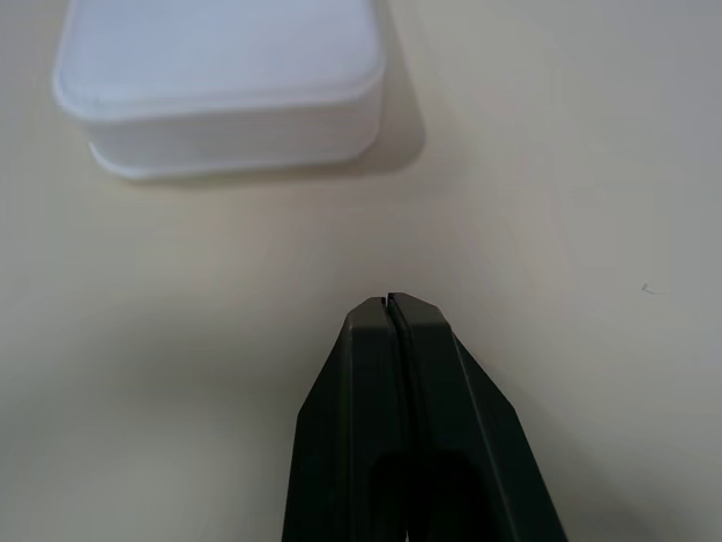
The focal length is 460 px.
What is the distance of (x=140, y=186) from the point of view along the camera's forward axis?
111 mm

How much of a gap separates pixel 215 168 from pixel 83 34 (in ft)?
0.128

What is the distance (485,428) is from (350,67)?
7.4 cm

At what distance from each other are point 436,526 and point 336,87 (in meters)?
0.080

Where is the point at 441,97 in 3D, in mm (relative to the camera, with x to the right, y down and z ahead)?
(22, -48, 126)

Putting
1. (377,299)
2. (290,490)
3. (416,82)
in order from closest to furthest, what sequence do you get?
(290,490) → (377,299) → (416,82)

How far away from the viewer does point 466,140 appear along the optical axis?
120 millimetres

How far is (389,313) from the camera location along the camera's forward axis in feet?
0.274

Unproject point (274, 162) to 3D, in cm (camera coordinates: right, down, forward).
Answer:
(-2.1, -2.6, 11.0)

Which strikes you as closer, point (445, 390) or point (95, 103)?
point (445, 390)

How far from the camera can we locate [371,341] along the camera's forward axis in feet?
0.235

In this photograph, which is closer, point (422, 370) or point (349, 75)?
point (422, 370)

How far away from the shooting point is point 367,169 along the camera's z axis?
0.115 meters

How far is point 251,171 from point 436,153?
47mm

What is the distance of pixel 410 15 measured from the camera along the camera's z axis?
0.138 metres

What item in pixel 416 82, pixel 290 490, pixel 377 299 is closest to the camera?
pixel 290 490

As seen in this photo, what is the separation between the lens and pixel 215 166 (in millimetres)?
109

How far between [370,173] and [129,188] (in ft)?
0.195

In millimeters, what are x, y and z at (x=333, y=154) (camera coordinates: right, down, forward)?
(-7, -29, 111)

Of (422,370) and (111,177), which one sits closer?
(422,370)

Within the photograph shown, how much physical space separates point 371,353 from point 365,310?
0.050 ft

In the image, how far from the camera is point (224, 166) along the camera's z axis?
0.358 feet

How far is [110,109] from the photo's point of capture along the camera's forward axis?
0.092 m
